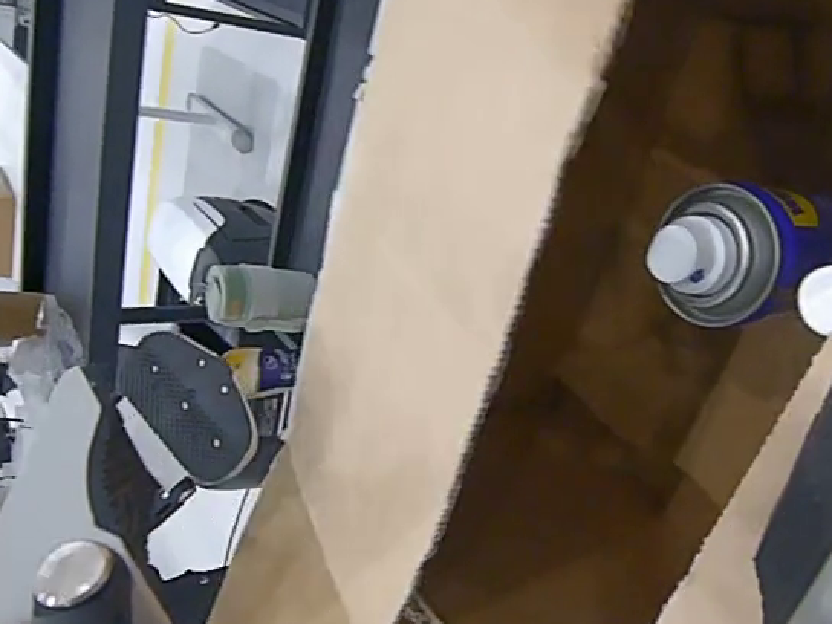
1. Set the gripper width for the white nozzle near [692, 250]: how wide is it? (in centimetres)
2.5
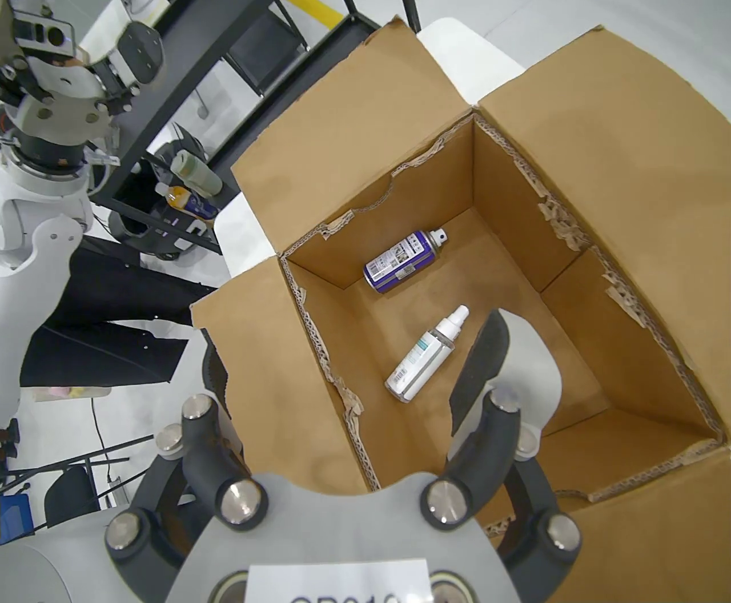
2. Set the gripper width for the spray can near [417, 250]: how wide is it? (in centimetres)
4.4
